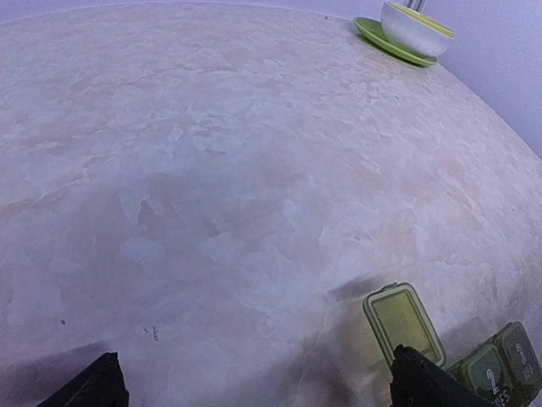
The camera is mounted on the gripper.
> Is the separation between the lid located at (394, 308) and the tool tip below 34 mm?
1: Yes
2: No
2
